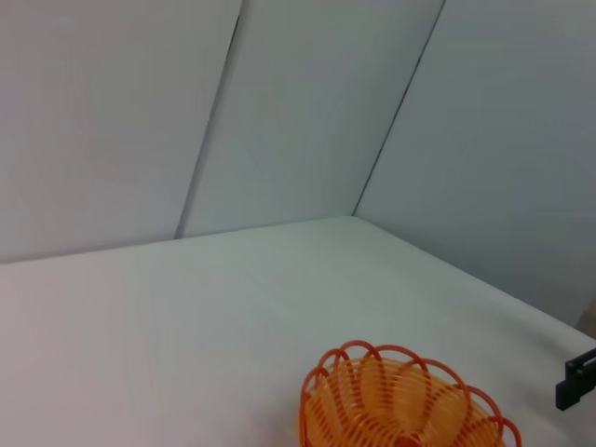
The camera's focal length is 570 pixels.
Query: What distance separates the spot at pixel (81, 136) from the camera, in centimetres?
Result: 41.9 cm.
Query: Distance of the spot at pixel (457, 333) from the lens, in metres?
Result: 0.594 m.
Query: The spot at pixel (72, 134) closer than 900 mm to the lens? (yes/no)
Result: Yes.
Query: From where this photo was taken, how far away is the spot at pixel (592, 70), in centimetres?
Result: 73.5 cm.
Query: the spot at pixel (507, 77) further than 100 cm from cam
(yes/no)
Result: No.
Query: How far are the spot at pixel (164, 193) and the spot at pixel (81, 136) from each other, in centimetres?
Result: 11.3 cm.
